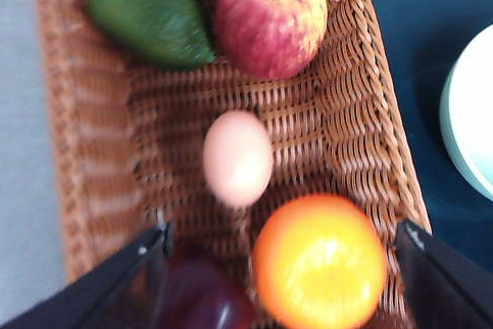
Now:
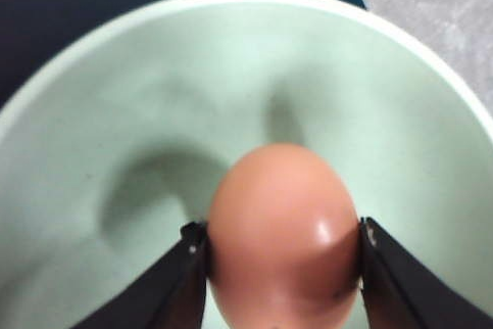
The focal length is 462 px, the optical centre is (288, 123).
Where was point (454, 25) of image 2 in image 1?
out of view
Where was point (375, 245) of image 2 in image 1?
on the gripper
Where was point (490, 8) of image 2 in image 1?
out of view
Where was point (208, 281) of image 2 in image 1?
on the gripper
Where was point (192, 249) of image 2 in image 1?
on the gripper
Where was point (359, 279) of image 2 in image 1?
on the gripper
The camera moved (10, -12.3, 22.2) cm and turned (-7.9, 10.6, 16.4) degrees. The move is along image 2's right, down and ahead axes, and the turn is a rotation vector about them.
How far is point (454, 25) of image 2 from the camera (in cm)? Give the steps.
Same point in image 1: out of view, so can't triangulate
Estimated depth: about 19.6 cm
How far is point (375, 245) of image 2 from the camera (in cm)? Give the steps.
Same point in image 1: it moves with the camera, so can't triangulate
Estimated depth: about 10.9 cm
